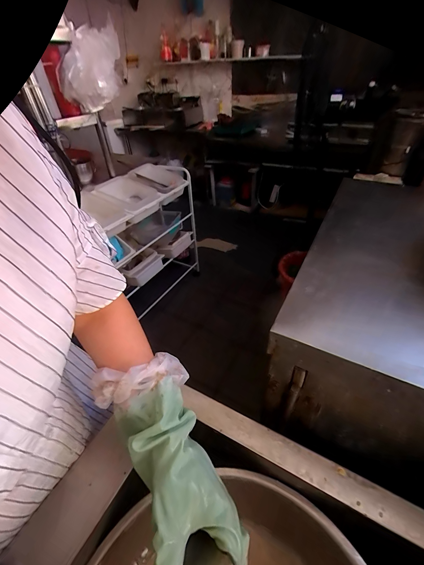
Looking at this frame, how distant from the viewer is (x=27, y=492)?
27.7 cm

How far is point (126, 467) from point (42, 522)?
0.12 metres

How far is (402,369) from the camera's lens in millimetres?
281

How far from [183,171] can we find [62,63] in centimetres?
69.1

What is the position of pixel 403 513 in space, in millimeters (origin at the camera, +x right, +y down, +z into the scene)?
(238, 287, 319)

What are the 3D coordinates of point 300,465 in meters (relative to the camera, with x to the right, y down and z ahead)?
(0.122, 0.253, 0.354)

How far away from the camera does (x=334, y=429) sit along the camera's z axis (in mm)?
392

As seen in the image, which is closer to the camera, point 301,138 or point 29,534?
point 29,534

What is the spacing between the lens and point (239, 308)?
1.71 meters

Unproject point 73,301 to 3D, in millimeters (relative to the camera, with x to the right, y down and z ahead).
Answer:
(-113, 15, 209)

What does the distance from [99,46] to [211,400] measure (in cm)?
135.9

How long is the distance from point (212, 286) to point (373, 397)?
157.1 centimetres

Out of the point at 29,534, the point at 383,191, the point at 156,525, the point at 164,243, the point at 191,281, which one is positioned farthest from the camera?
the point at 191,281

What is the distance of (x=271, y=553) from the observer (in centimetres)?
41.0

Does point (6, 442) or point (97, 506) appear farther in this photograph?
point (97, 506)

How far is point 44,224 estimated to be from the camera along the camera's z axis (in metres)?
0.18

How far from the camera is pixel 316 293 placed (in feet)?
1.28

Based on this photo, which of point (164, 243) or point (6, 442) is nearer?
point (6, 442)

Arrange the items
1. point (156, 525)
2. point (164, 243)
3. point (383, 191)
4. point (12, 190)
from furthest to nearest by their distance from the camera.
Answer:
point (164, 243)
point (383, 191)
point (156, 525)
point (12, 190)

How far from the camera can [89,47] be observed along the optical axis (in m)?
1.01

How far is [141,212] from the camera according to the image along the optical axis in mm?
1326

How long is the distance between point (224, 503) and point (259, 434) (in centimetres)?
14.6

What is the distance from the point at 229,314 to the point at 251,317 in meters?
0.16
